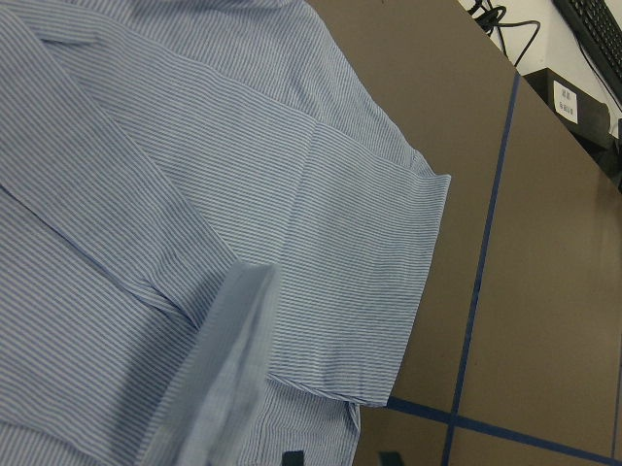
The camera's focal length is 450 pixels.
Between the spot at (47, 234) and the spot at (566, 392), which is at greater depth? the spot at (566, 392)
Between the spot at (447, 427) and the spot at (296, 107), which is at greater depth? the spot at (447, 427)
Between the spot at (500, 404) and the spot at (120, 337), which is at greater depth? the spot at (500, 404)
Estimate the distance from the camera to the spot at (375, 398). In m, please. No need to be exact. about 0.30 metres
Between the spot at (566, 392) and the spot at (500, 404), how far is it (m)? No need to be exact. about 0.16 metres
